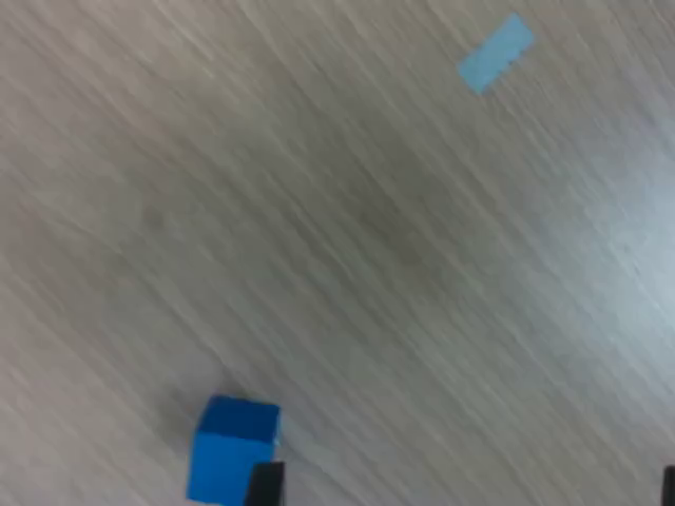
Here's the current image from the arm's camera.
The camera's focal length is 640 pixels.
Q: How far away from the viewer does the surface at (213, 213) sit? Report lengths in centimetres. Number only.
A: 21.4
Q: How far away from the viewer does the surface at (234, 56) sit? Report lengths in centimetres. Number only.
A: 20.1
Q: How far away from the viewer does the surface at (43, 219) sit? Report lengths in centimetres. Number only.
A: 21.6
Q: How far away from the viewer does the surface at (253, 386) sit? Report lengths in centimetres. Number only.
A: 23.0
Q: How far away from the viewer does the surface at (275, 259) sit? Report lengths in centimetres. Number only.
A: 21.8
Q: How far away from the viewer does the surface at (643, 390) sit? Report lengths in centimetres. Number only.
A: 22.7
